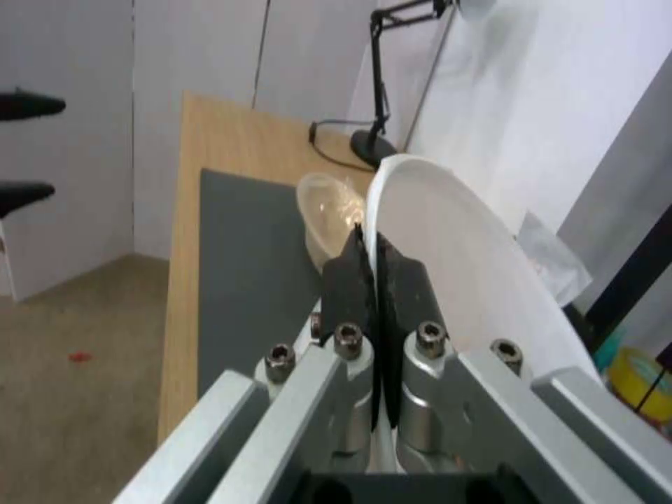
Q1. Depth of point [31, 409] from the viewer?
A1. 96.5 cm.

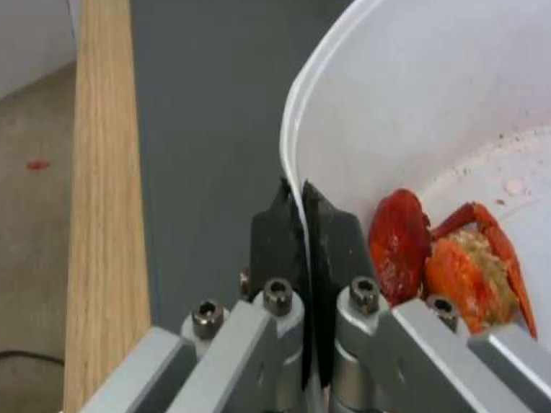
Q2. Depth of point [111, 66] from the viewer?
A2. 25.4 cm.

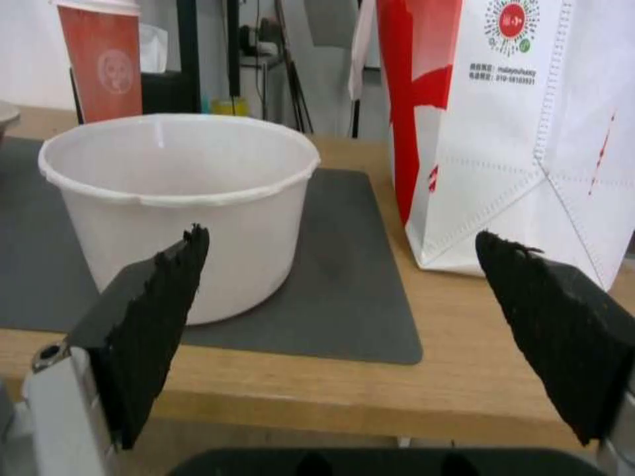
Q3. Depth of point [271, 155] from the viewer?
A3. 37.7 cm.

